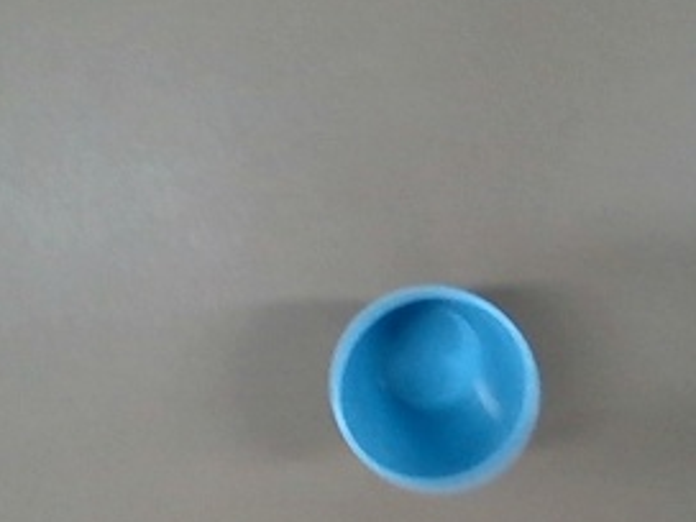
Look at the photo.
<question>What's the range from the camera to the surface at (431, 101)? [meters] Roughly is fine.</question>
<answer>0.50 m</answer>
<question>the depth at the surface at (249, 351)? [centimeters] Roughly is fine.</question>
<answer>50 cm</answer>
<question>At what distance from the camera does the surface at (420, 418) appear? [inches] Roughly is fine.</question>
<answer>19 in</answer>
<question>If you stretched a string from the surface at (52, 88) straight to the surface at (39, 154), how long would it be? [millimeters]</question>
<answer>33 mm</answer>
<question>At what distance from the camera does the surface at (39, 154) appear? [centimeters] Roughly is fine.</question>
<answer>51 cm</answer>
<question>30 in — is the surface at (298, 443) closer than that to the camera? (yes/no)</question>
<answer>yes</answer>
